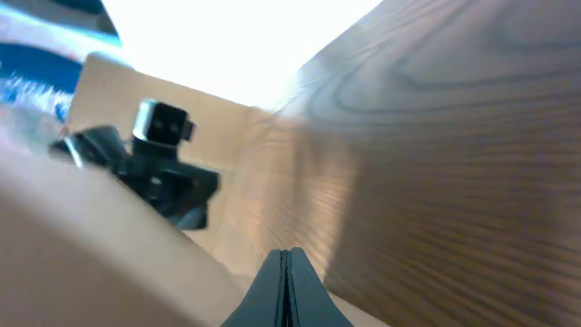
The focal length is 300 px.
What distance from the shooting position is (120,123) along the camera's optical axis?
862mm

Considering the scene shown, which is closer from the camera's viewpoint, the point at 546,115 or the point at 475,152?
the point at 546,115

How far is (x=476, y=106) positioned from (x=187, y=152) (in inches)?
33.03

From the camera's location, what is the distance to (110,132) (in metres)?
0.344

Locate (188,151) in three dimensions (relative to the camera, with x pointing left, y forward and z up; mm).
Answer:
(306, 905, 34)

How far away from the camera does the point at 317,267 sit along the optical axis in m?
0.316

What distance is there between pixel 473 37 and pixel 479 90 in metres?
0.042

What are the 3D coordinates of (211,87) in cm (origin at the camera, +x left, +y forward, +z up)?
(22.3, 85.4, 21.7)

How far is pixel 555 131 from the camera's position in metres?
0.139

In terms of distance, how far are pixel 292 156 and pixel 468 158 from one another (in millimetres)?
313

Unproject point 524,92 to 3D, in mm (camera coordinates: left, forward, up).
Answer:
(-128, 157, 38)

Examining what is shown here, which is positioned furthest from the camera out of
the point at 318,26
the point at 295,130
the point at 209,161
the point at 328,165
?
the point at 209,161

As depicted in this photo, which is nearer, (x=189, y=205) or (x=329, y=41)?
(x=189, y=205)

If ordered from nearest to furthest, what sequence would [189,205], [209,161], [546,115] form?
[546,115]
[189,205]
[209,161]

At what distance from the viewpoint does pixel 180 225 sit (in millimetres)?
276

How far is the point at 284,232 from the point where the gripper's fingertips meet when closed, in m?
0.339

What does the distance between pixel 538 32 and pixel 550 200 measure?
92 mm

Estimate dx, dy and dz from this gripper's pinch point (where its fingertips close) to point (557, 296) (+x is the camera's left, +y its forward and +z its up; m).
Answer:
(-0.114, 0.029, -0.022)

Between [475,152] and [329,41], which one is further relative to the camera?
[329,41]

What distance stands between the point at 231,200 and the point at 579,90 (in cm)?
79.1

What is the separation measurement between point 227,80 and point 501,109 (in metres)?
0.689

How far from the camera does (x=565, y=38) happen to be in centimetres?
14.6

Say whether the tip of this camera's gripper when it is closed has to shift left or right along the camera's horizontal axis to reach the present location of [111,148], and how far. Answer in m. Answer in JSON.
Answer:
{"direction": "left", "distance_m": 0.198}

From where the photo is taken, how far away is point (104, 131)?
340mm

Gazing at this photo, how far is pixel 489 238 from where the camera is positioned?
155 millimetres

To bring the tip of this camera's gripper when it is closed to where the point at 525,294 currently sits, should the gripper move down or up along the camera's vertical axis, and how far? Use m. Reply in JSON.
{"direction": "down", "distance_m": 0.026}

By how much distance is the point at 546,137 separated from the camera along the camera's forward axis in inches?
5.59
